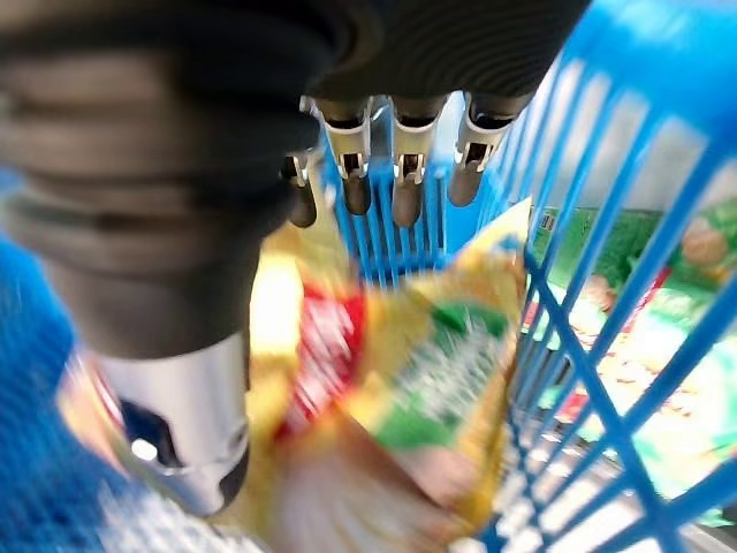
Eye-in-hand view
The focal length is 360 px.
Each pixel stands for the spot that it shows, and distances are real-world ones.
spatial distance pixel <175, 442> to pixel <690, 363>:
12.8 cm.
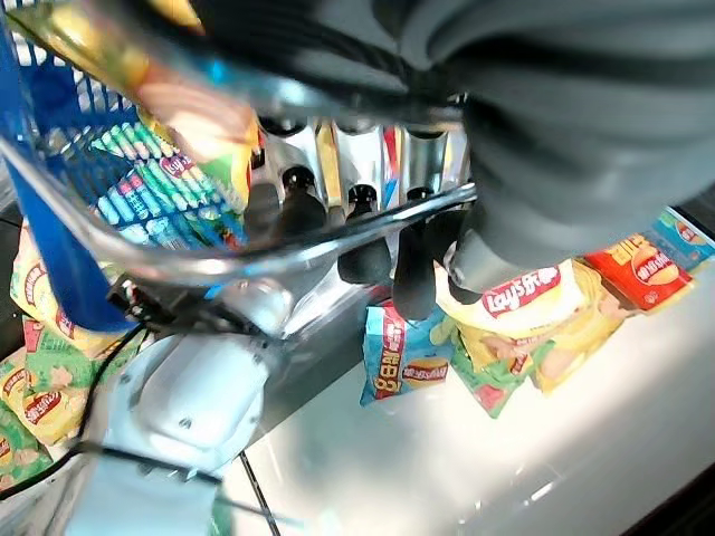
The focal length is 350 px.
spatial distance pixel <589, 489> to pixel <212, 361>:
60.3 cm.
